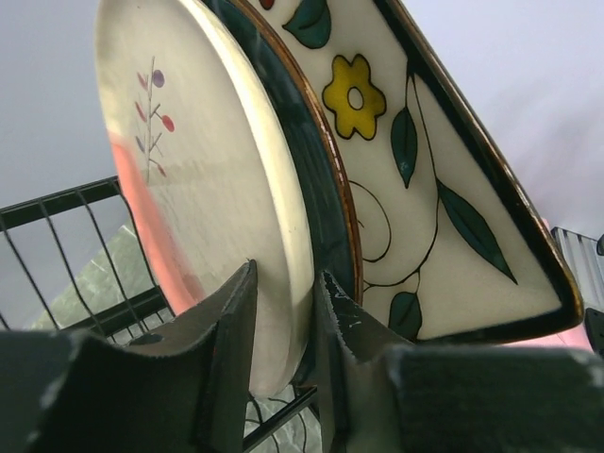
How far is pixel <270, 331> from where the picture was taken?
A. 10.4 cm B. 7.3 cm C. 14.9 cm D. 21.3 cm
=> C. 14.9 cm
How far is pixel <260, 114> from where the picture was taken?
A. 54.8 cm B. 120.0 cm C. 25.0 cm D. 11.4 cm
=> D. 11.4 cm
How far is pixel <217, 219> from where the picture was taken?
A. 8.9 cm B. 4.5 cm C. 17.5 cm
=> C. 17.5 cm
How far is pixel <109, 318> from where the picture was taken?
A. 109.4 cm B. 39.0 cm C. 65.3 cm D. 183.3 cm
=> B. 39.0 cm
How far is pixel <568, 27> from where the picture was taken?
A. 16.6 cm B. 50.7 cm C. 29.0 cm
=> B. 50.7 cm
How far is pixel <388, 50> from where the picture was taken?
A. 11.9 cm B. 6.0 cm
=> A. 11.9 cm
